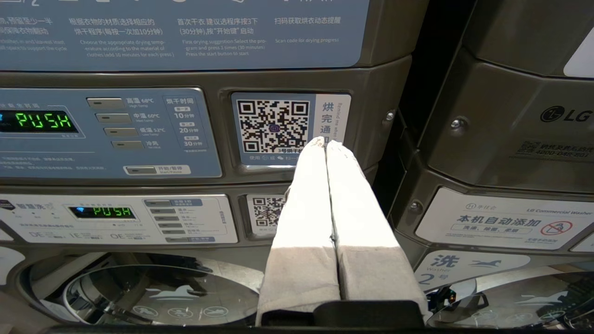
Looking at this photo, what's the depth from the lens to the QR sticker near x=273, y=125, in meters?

Around 0.269 meters.

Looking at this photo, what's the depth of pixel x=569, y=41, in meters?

Around 0.212 meters.

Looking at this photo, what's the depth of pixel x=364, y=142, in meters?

Around 0.296 meters.

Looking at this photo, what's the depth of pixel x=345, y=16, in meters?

Around 0.202 meters.

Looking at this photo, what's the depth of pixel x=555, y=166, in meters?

Around 0.298 meters.

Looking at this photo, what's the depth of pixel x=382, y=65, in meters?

Around 0.237 meters.

